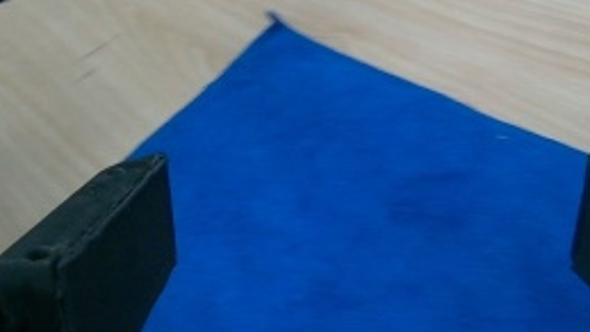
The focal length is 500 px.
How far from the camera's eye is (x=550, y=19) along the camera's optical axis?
0.288 meters

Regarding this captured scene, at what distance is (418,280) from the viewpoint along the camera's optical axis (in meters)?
0.213

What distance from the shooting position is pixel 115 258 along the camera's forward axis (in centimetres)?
7.5

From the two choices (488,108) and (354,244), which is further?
(488,108)

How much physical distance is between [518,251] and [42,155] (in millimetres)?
280

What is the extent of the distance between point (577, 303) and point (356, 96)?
0.507 ft

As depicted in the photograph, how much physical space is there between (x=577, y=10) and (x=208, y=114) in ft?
0.773

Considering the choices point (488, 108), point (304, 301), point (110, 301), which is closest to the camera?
point (110, 301)

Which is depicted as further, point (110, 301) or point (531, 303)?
point (531, 303)

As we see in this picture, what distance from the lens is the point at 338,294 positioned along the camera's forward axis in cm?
21.8

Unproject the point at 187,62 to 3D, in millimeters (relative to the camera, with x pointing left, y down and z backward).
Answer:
(72, -71, -342)

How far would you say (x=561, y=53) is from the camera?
0.888ft

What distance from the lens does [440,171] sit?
24.3 cm

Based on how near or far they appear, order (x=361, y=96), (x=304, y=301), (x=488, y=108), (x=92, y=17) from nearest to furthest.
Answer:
(x=304, y=301) < (x=488, y=108) < (x=361, y=96) < (x=92, y=17)

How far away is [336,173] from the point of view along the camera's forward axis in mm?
257

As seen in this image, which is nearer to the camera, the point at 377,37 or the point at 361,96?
the point at 361,96

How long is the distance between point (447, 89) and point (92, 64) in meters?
0.251

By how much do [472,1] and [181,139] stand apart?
207mm

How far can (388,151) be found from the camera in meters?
0.258

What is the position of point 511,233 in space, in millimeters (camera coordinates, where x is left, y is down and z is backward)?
(-97, 30, -215)

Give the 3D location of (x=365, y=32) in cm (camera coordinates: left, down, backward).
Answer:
(-4.7, -8.7, -31.8)

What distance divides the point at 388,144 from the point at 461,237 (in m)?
0.065

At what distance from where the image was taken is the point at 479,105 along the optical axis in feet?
0.862
